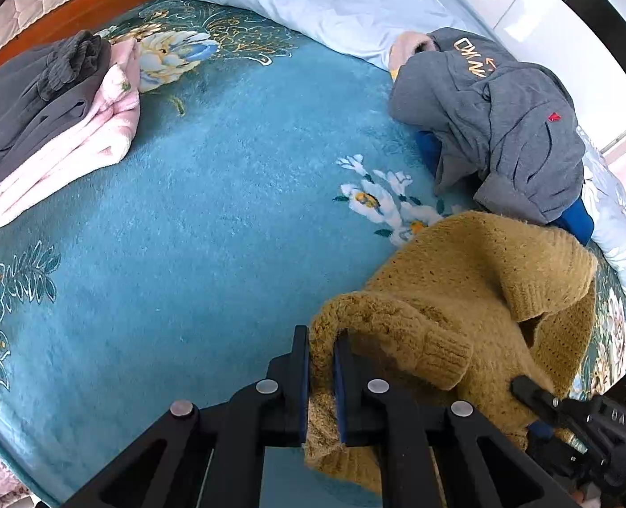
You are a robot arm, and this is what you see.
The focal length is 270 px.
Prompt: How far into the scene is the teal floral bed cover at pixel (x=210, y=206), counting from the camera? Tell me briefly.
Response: It's 23.1 cm away.

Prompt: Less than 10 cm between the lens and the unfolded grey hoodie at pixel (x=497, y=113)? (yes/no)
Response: No

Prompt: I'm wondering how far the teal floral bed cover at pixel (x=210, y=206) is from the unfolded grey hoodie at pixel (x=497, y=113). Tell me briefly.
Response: Approximately 32.3 cm.

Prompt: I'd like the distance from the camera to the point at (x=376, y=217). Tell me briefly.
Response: It's about 26.9 cm away.

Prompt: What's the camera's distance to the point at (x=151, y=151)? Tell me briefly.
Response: About 23.7 cm from the camera.

